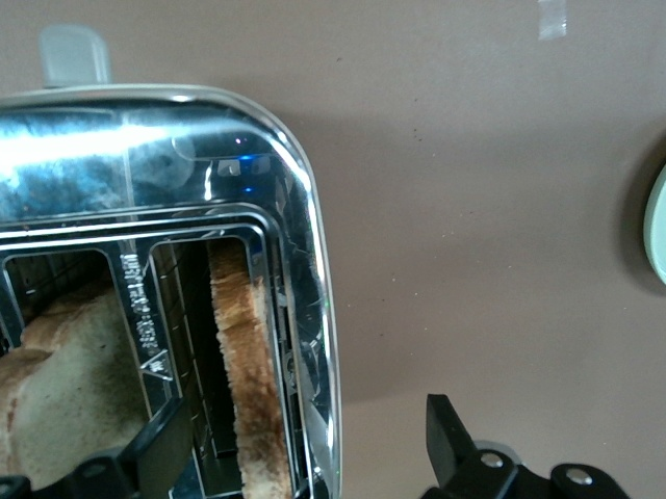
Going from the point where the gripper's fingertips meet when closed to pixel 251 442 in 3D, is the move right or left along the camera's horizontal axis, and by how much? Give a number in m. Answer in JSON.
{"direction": "left", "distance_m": 0.027}

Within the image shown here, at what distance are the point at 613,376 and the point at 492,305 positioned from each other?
18.9 centimetres

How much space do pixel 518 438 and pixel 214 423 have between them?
0.391m

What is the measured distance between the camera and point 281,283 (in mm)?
163

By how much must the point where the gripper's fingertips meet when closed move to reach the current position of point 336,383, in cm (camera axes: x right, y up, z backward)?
(1.0, 0.1, -2.5)

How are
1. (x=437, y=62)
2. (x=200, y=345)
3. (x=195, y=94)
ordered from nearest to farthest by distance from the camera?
(x=195, y=94) → (x=200, y=345) → (x=437, y=62)

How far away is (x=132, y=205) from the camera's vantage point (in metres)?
0.142

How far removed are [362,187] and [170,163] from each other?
0.718 ft

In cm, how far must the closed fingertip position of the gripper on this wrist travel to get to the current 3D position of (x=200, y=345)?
6.6

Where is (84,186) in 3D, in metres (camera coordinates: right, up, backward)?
(-0.087, 0.023, -0.138)

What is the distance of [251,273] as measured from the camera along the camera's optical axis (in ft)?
0.526

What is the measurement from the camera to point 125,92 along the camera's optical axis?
5.51 inches

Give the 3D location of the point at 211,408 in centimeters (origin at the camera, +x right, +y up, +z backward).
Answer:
(-6.4, -7.9, -20.5)

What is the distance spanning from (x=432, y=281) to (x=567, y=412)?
24.7 cm

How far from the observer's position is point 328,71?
31.0cm

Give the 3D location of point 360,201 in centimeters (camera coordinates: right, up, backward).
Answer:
(2.1, 4.5, -34.5)

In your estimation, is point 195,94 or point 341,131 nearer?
point 195,94

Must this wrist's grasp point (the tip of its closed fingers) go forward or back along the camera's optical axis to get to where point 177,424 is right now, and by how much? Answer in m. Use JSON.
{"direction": "back", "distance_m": 0.026}

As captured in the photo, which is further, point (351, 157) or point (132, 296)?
point (351, 157)

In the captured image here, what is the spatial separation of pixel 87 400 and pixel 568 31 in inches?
16.28

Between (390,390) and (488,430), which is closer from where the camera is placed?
(390,390)

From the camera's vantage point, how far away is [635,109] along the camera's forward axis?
1.174 feet

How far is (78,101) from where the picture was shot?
0.135 m

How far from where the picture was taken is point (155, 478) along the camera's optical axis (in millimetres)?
121

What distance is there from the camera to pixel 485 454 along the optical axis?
0.353ft

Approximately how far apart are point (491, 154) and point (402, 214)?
0.308 feet

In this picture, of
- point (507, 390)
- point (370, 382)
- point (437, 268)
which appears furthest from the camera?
point (507, 390)
